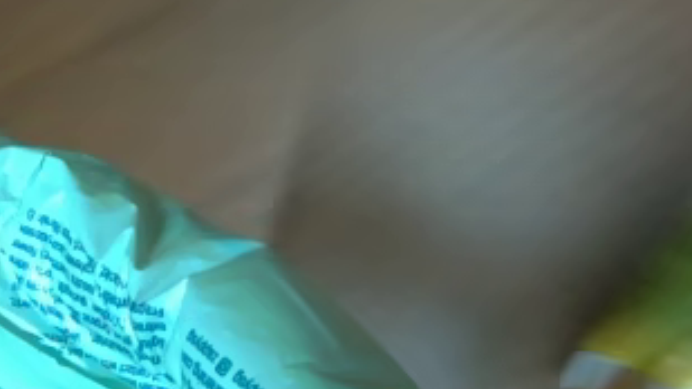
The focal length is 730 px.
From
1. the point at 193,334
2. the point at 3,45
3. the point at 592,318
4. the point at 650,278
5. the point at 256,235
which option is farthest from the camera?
the point at 3,45

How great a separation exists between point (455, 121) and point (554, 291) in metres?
0.075

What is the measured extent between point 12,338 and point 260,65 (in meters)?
0.225

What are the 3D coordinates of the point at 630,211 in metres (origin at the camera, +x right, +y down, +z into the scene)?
(0.104, 0.006, 0.280)

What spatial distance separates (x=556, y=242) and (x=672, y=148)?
0.053m

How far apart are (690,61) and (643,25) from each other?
0.069 feet

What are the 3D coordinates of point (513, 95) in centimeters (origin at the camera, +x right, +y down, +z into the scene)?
(6.4, -3.9, 29.0)

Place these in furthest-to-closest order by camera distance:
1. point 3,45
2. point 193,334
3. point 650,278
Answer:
1. point 3,45
2. point 650,278
3. point 193,334

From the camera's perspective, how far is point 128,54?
12.91 inches

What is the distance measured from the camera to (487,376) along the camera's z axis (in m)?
0.289

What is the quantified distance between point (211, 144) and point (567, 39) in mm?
152

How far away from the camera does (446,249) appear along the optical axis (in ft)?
0.965

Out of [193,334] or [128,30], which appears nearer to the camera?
[193,334]

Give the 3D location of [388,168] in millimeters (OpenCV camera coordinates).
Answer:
(16, -11, 300)

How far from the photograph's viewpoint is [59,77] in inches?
13.23

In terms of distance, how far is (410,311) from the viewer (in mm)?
297

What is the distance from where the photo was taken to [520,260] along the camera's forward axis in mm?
288

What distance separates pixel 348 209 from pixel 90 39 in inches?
5.85

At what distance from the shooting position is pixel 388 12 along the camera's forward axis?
0.302 m

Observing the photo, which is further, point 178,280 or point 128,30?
point 128,30

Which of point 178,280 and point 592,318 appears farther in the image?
point 592,318

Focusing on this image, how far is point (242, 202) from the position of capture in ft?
1.029

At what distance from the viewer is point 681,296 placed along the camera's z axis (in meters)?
0.241
